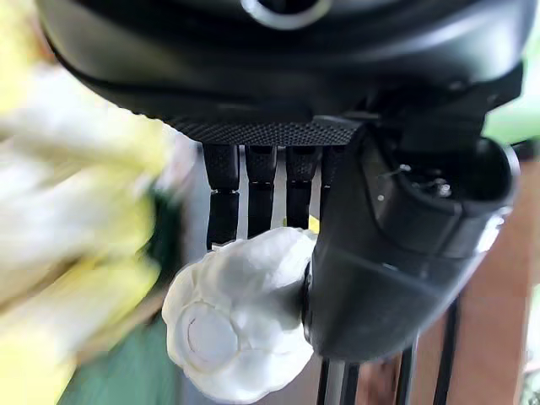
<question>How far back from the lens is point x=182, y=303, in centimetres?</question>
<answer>9.9</answer>
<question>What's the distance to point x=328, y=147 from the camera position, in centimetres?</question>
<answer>12.1</answer>
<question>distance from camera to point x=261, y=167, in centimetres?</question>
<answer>15.8</answer>
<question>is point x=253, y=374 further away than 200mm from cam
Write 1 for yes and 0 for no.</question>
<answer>0</answer>
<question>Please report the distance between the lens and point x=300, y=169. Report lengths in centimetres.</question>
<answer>14.3</answer>
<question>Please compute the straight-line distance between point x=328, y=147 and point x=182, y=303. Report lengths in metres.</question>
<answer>0.092</answer>
